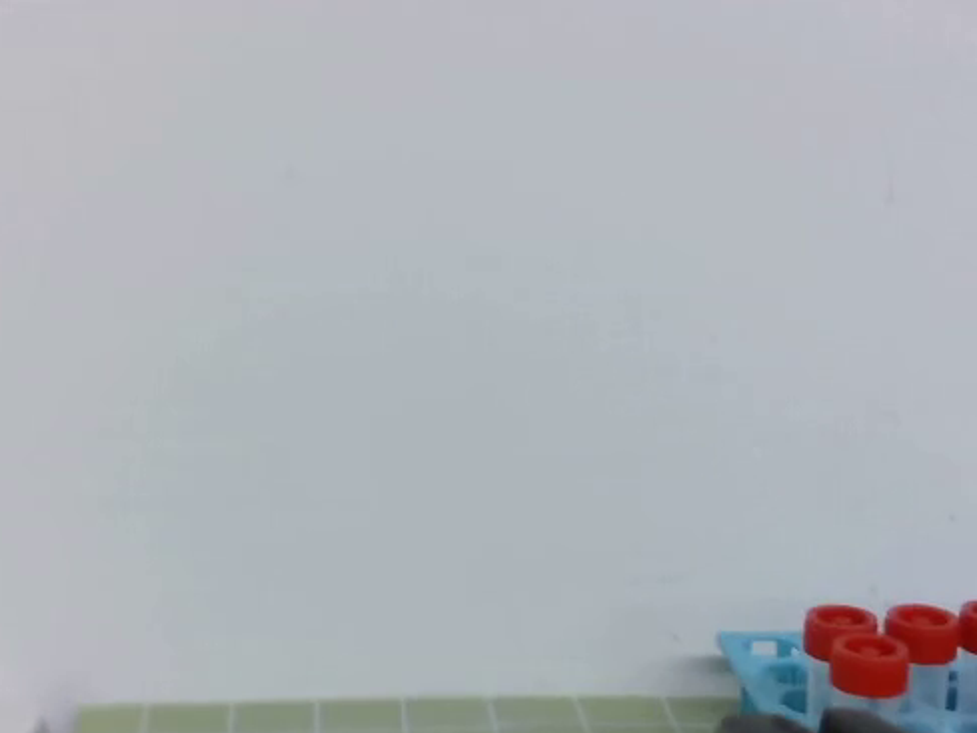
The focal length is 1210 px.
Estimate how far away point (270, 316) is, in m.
0.661
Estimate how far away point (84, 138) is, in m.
0.631
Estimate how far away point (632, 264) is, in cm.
64.7
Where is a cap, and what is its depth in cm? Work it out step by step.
Position in the image: (868, 664)
Edge pixels: (870, 634), (870, 696)
Span in the image = 696 − 634 = 62 px
Real span ≈ 2.6 cm
Distance = focal length × real span ÷ span in the image = 1210 × 2.6 ÷ 62 = 50.7 cm
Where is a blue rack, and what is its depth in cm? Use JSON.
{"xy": [766, 660], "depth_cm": 64.7}
